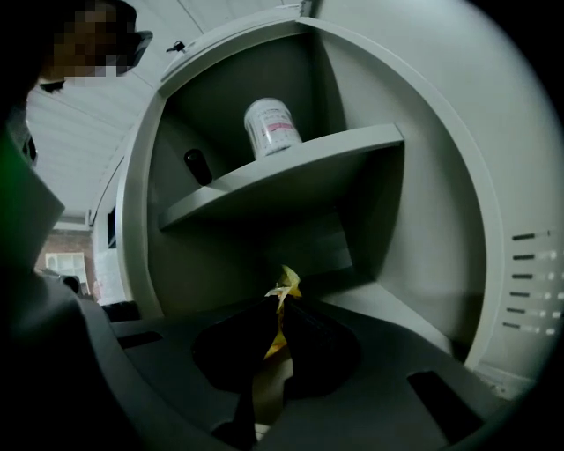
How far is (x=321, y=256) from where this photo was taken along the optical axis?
43.0 centimetres

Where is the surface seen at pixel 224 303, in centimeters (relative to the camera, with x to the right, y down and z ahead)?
(-10.3, 13.3, 20.9)

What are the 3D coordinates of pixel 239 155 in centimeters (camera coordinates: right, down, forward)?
(-13.9, -23.9, 39.1)

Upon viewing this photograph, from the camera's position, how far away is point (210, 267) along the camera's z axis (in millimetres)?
207

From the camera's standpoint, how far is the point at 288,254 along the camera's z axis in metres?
0.452

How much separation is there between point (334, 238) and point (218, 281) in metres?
0.359

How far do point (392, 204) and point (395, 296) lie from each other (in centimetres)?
15.1

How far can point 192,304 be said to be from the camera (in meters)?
0.150

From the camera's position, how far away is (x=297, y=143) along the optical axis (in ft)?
0.347

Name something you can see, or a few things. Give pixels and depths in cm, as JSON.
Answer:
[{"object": "shelf", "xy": [290, 172], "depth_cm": 10.7}]

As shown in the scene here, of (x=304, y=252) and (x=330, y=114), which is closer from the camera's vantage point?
(x=330, y=114)

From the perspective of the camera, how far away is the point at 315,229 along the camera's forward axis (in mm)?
437

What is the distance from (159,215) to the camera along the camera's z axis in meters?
0.136

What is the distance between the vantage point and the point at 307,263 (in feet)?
1.435

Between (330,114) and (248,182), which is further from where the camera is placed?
(330,114)

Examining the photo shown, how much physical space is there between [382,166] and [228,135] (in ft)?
1.167

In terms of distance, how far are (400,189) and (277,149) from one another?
0.453ft

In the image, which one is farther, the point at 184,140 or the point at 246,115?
the point at 184,140
